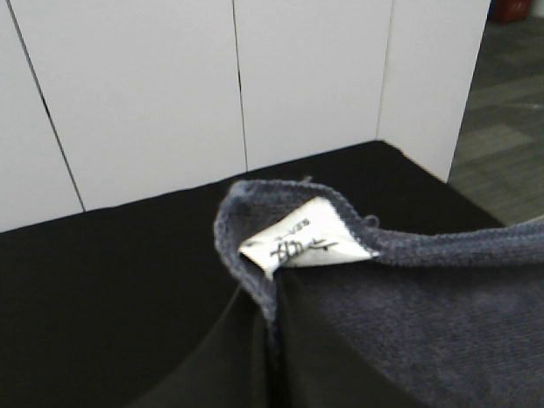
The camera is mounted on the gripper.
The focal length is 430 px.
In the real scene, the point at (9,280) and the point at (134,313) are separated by 25.9 cm, point to point.
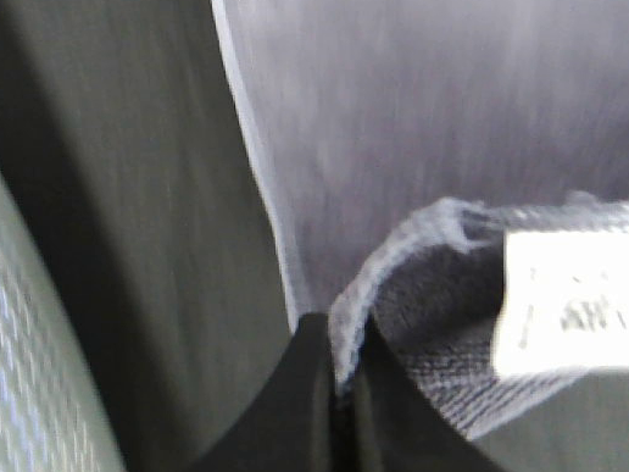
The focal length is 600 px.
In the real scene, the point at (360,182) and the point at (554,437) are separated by 16.2 cm, point to point.
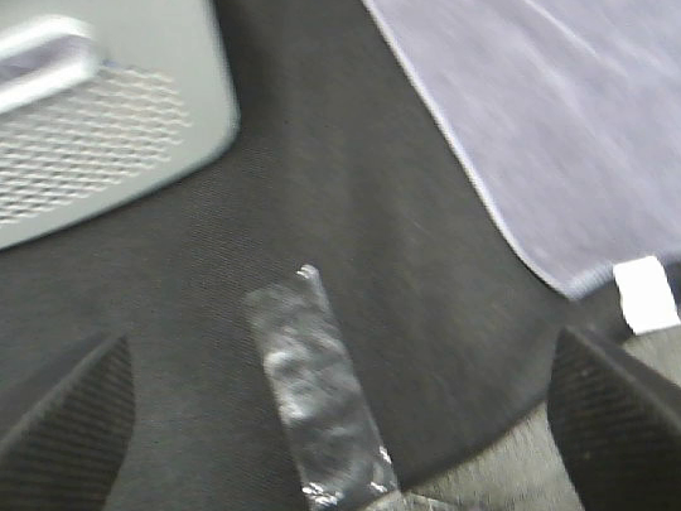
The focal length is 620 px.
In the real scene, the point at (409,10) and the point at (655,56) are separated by 17.5 cm, point to point.
